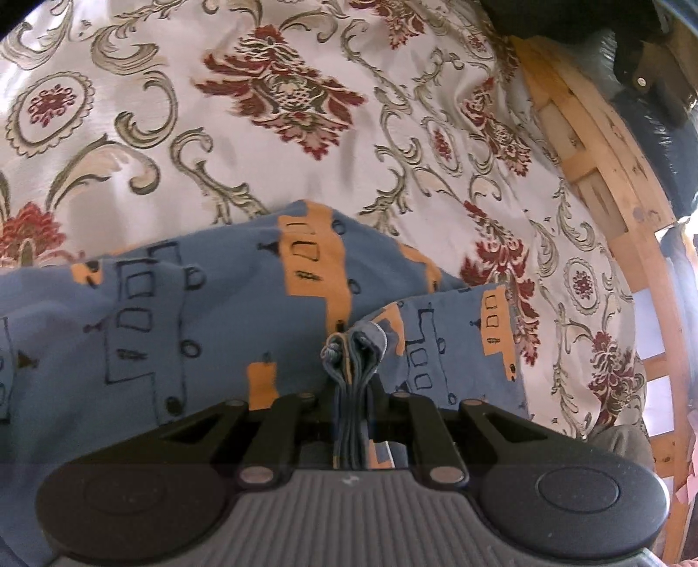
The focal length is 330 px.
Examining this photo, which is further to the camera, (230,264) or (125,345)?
(230,264)

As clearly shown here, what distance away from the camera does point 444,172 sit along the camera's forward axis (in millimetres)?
339

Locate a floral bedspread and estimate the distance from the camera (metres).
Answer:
(279, 100), 0.229 metres

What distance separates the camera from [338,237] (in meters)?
0.197

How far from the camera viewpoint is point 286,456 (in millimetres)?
66

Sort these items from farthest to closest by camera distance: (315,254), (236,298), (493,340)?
(493,340) → (315,254) → (236,298)

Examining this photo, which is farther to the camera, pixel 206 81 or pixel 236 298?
pixel 206 81

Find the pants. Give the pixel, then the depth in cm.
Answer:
(183, 323), 13.0 cm

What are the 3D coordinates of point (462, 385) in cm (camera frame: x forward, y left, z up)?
(19.8, -7.0, -5.4)

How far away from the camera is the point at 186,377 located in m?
0.125

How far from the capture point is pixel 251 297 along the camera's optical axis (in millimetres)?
153

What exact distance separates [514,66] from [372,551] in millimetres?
836

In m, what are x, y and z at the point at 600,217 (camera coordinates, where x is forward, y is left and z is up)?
(0.523, -0.523, 0.180)

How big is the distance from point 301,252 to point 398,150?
0.622 ft

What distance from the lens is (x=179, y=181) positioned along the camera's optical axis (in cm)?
15.8

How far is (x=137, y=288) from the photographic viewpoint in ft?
0.373

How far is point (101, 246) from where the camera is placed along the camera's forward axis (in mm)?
122

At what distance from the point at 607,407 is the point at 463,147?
1.393 feet

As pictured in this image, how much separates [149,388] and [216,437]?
0.210 feet
